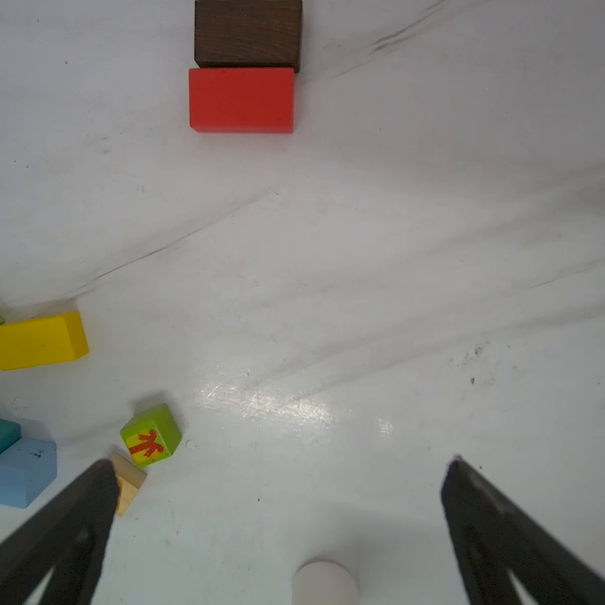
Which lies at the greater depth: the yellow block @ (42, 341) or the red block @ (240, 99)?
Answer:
The yellow block is more distant.
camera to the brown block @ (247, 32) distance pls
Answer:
Looks like 18.5 centimeters.
